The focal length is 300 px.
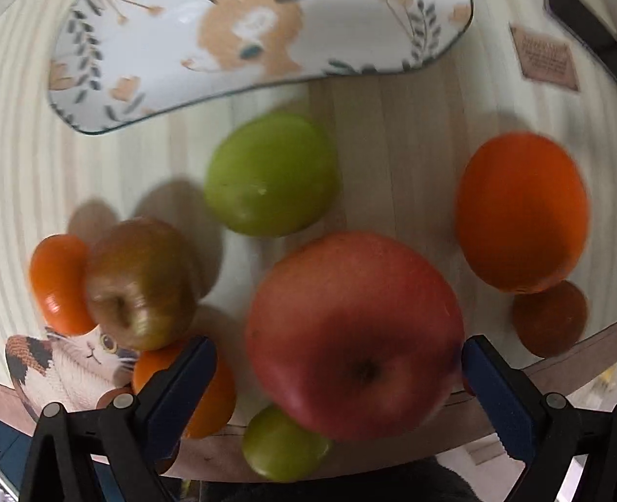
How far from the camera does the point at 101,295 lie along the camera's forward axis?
11.0 cm

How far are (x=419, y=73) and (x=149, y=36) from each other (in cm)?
17.3

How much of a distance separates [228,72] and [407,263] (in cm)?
13.4

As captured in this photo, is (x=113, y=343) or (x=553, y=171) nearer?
(x=553, y=171)

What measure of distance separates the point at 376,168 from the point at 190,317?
0.415 ft

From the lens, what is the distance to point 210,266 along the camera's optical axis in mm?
164

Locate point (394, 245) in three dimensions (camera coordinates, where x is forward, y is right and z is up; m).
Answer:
(0.111, 0.033, 0.002)

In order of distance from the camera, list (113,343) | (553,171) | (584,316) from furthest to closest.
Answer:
(113,343) > (584,316) > (553,171)

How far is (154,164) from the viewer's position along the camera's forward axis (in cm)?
15.4

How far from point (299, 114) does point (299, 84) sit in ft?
0.061

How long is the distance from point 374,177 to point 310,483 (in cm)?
24.9

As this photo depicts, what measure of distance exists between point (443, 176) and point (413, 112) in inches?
1.63

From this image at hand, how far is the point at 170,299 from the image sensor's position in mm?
126

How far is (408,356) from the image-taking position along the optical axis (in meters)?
0.097

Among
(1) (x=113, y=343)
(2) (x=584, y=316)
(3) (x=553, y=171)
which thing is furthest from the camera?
(1) (x=113, y=343)

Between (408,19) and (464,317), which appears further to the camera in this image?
(464,317)

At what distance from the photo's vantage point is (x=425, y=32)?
4.92 inches

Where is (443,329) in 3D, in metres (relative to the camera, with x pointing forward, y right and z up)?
(0.099, 0.050, -0.030)

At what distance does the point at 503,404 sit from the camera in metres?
0.066

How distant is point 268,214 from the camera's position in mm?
118

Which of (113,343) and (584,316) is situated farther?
(113,343)

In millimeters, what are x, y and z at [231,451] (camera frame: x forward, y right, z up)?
(189, -64, -155)

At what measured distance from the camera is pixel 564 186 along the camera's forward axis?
0.091 m
